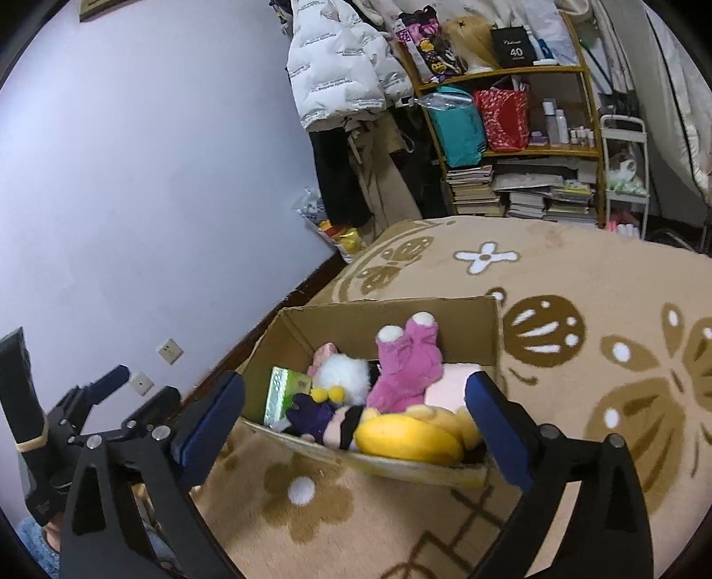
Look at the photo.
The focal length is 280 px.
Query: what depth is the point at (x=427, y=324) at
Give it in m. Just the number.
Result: 0.234
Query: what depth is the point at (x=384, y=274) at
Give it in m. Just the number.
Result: 0.525
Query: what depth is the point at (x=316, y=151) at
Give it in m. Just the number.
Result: 1.038
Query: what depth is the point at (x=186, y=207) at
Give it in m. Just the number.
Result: 0.914
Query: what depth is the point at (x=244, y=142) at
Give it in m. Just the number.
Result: 1.016
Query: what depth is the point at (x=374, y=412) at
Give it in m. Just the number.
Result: 0.197
